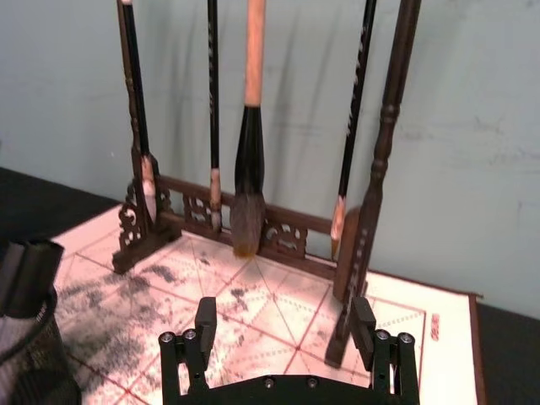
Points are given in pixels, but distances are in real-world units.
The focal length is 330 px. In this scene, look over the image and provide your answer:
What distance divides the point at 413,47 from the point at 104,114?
43.0 cm

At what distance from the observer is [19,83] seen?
0.551 metres

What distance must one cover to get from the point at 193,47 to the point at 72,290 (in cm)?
30.7

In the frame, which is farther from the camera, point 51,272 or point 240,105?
point 240,105

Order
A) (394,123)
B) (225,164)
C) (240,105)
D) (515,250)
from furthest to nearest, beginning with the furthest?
1. (225,164)
2. (240,105)
3. (515,250)
4. (394,123)

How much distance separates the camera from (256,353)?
0.282 meters

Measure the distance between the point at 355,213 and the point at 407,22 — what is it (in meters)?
0.137

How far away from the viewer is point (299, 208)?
0.417m

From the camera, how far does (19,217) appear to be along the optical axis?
1.584 feet

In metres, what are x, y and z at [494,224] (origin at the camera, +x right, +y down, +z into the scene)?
(0.228, 0.022, 0.332)

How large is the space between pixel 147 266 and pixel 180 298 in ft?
0.243

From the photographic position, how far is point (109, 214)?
496 millimetres

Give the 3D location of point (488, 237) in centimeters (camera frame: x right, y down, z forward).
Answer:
(22.6, 3.6, 33.8)

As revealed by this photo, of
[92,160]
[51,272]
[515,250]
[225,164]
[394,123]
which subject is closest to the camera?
[51,272]

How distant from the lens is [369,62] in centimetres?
32.6

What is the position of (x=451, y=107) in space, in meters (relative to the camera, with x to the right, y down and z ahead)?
(0.173, -0.090, 0.311)

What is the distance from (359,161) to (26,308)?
317 millimetres

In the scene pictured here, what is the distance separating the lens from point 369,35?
209mm

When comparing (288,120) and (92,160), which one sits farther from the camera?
(92,160)

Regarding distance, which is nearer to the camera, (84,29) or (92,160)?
(84,29)

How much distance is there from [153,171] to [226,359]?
202mm

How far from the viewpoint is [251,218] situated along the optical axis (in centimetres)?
28.7

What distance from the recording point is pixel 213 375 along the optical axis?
0.263 meters
